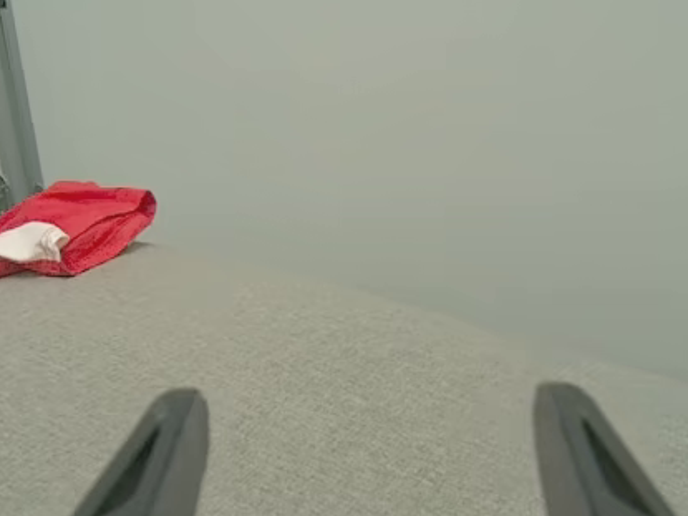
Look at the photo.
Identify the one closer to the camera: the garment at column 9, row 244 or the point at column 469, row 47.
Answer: the garment at column 9, row 244
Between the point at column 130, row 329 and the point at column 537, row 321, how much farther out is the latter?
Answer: 0.322 m
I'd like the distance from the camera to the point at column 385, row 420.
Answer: 0.361 m
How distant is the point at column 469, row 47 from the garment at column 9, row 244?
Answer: 0.422 m
